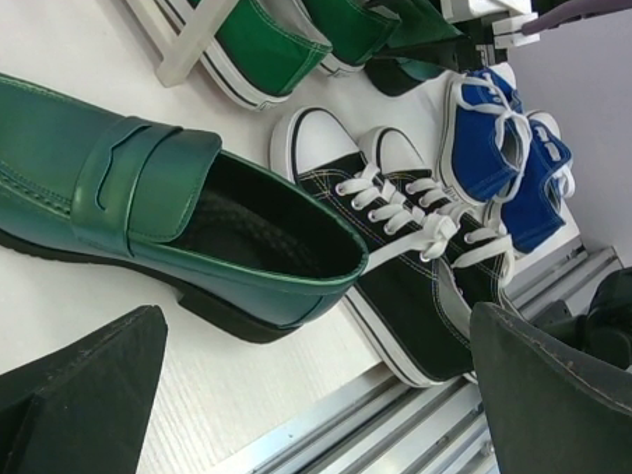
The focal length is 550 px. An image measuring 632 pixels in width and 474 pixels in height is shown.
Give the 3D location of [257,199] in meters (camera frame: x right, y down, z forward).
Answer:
(-0.038, -0.024, 0.354)

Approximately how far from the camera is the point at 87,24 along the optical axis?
396 millimetres

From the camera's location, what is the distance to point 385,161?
0.494 metres

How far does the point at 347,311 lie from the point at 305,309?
0.397 feet

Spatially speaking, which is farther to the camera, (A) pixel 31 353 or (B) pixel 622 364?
(B) pixel 622 364

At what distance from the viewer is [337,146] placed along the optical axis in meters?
0.445

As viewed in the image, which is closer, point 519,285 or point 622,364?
point 622,364

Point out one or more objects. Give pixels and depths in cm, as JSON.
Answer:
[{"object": "loafer", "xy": [67, 150], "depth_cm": 28.6}]

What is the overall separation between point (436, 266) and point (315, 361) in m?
0.117

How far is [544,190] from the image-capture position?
580 millimetres

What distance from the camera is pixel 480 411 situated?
497 millimetres

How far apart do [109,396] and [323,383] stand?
0.310 m

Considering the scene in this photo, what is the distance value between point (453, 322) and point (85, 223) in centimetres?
27.2

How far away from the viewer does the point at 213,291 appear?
1.074 feet

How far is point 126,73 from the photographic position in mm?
401

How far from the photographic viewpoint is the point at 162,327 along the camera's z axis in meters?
0.149

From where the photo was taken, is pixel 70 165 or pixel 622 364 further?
pixel 622 364

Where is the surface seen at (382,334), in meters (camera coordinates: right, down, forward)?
(0.052, 0.078, 0.432)
